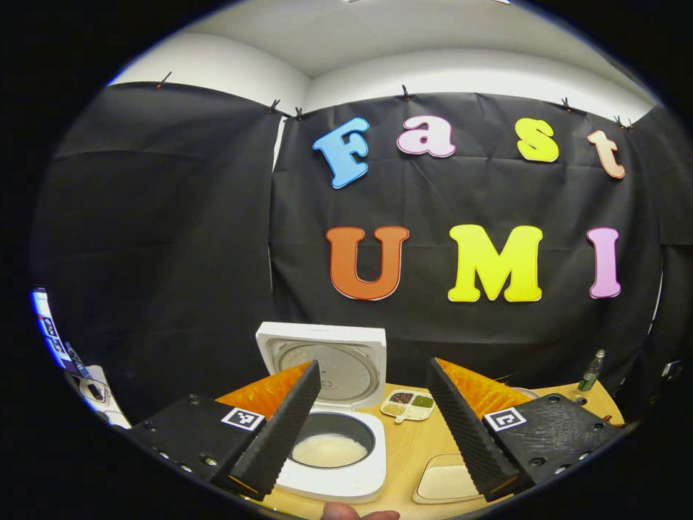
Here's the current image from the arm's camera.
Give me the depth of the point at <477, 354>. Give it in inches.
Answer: 25.0
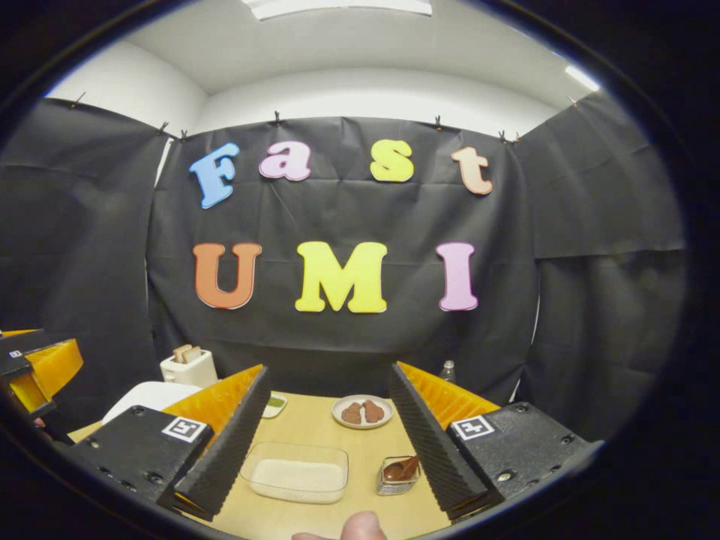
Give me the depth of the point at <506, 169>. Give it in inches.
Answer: 40.0
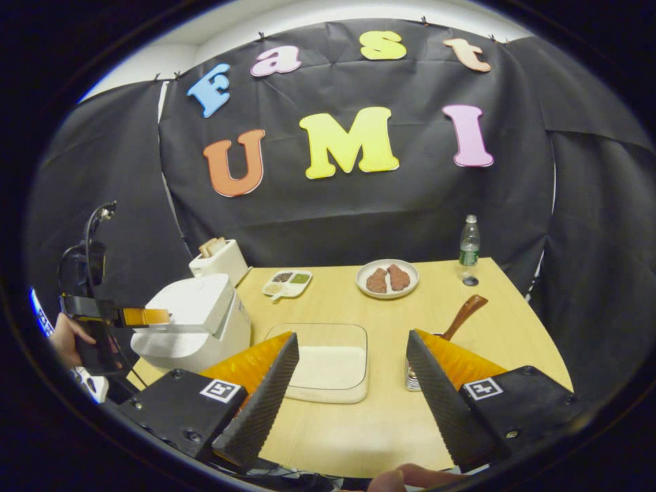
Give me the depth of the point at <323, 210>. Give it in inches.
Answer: 33.8
